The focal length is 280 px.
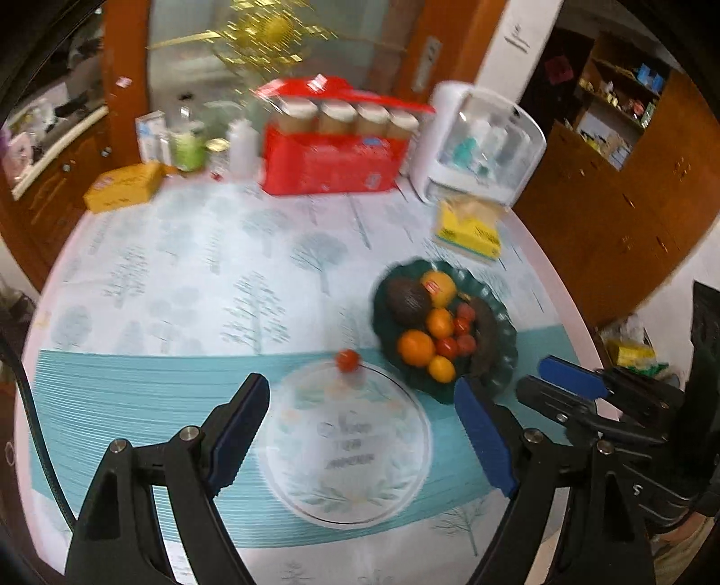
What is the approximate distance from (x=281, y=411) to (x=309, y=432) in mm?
38

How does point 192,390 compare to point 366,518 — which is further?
point 192,390

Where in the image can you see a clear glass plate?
[347,495]

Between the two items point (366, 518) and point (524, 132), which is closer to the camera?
point (366, 518)

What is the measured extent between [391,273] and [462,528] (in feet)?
1.18

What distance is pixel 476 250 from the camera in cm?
48.1

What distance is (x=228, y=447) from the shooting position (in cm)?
7.3

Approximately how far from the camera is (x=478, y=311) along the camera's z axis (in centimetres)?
38.7

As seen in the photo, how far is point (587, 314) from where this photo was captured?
137.0 cm

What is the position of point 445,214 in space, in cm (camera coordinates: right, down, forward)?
(16.2, -16.7, 47.8)

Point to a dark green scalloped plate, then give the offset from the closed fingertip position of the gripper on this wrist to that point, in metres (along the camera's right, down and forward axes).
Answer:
(504, 360), offset (0.209, 0.045, 0.222)

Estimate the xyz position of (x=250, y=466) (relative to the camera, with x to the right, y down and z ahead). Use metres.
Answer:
(-0.111, 0.167, 0.235)

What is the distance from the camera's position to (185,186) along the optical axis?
0.45 m

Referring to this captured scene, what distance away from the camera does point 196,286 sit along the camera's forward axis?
0.34 m

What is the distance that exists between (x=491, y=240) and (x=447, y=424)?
0.34 metres

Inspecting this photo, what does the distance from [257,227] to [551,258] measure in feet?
6.50

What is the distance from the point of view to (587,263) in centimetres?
134.7

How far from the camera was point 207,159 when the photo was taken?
470mm

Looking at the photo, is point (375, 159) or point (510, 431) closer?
point (510, 431)
